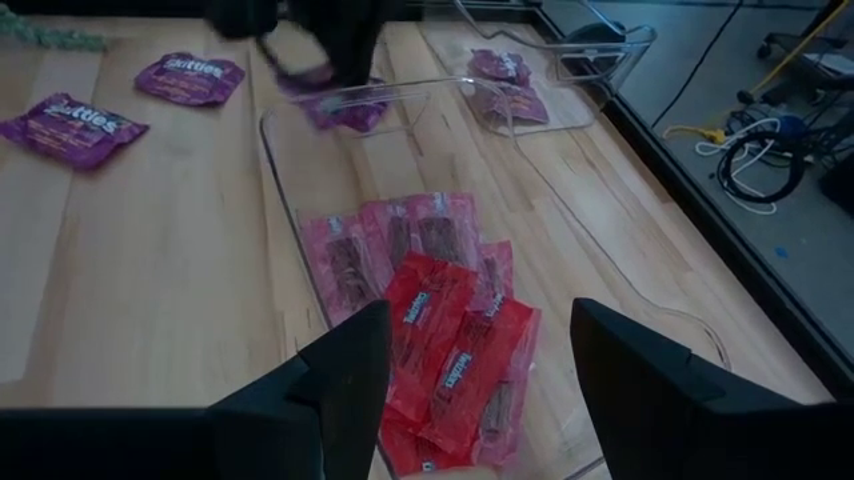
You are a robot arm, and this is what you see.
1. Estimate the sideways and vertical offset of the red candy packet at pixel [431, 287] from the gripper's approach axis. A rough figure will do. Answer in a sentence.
You'd move 1cm left and 8cm down.
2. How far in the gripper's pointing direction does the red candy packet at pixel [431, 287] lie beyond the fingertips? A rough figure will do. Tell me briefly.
17cm forward.
